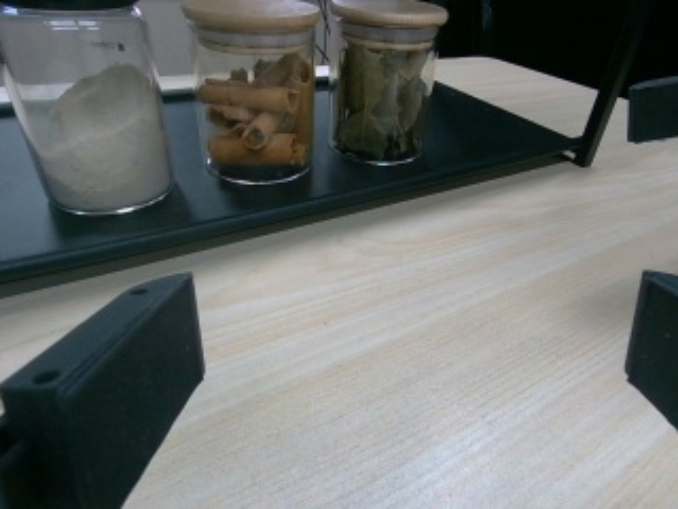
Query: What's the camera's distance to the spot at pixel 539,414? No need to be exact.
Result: 14 centimetres.
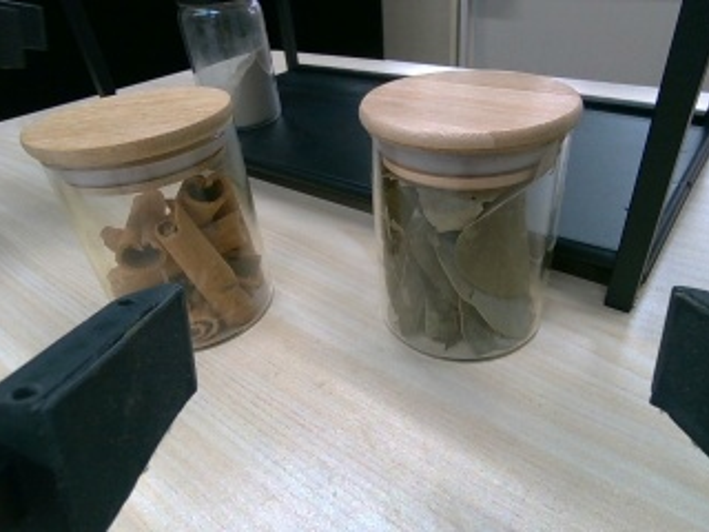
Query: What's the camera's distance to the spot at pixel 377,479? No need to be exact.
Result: 13 centimetres.
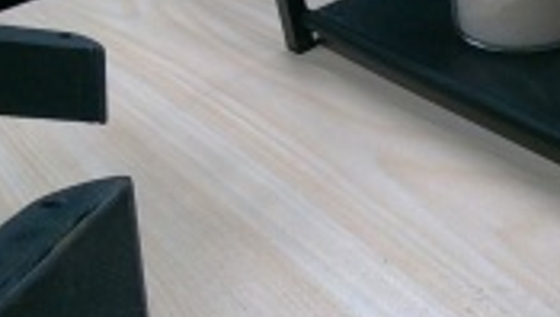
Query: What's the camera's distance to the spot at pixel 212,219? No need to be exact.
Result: 23 centimetres.
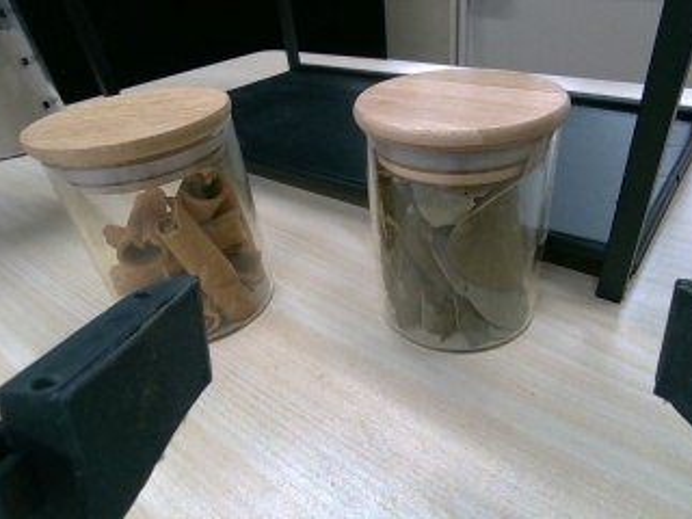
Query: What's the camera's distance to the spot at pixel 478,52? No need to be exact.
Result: 163 centimetres.
